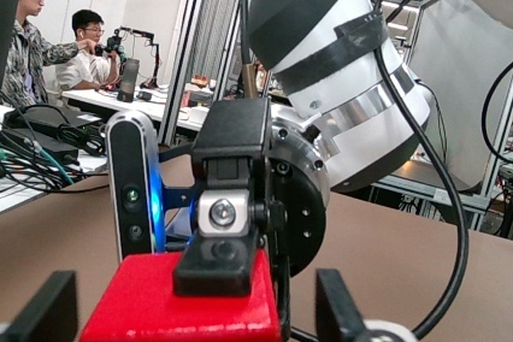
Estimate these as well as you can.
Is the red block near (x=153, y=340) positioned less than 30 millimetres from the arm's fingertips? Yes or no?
no
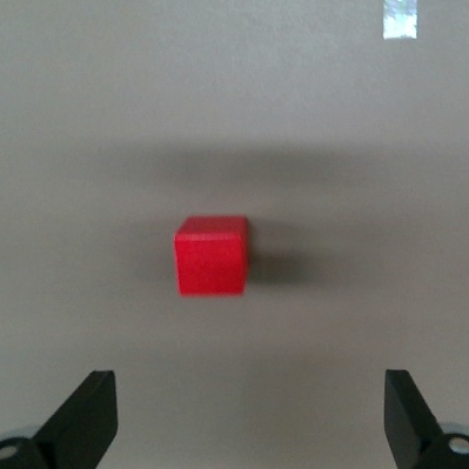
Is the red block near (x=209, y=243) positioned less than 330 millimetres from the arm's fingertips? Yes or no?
yes
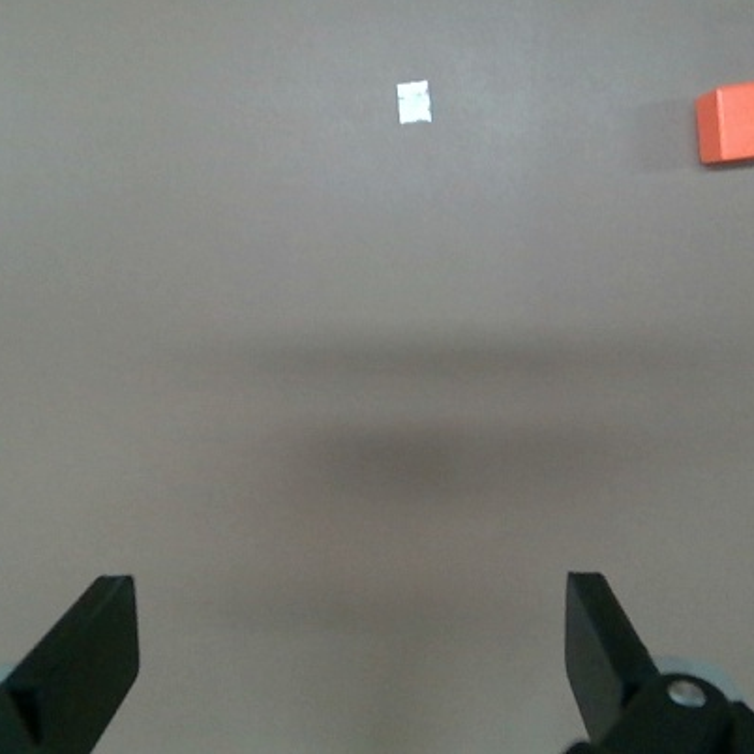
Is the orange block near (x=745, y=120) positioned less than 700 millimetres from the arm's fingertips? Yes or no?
yes
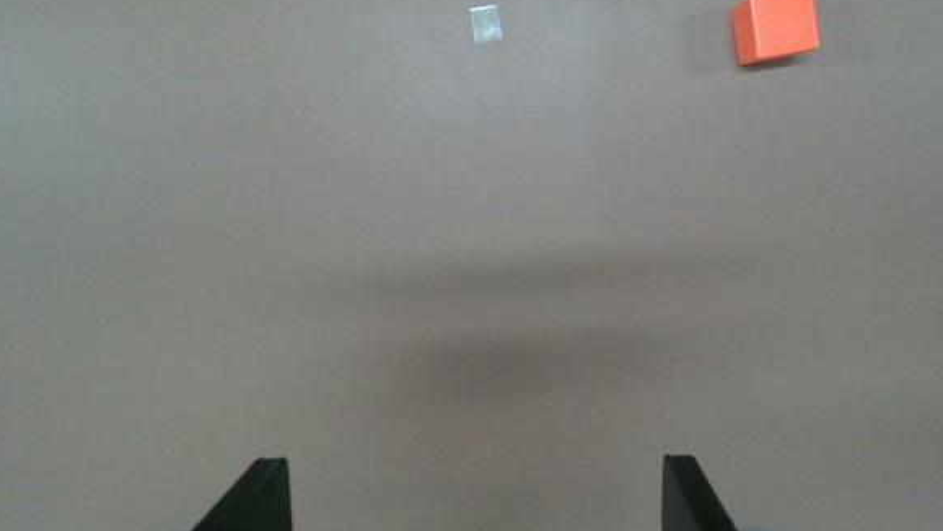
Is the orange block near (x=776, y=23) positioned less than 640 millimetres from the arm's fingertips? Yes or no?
yes
